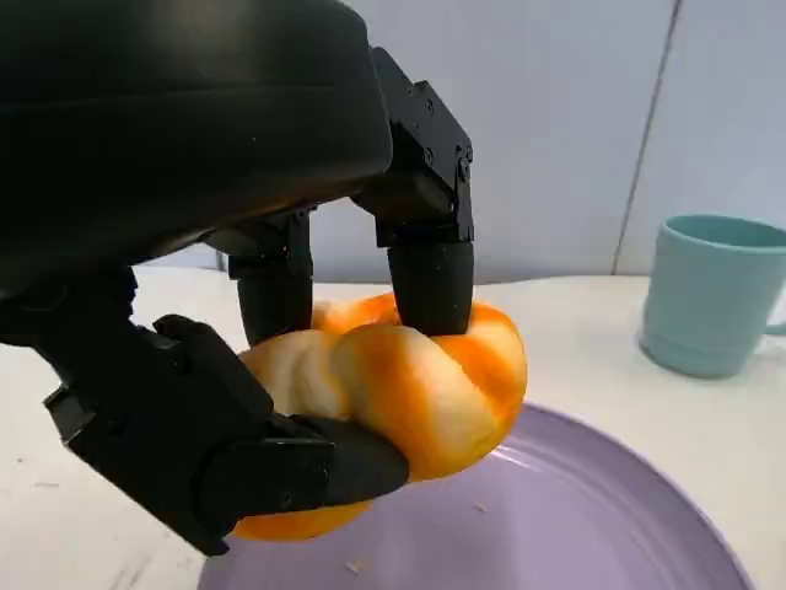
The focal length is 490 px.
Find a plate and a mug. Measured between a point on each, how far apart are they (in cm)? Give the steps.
Plate: at (560, 510), depth ≈ 22.6 cm
Mug: at (719, 271), depth ≈ 29.6 cm
Difference across the image ≈ 16.9 cm
Depth difference = 29.6 − 22.6 = 7.0 cm
Straight-line distance = √(difference across the image² + depth difference²) = √(16.9² + 7.0²) = 18.3 cm
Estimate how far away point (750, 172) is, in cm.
43.2
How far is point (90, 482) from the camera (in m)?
0.249
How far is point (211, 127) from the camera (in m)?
0.060
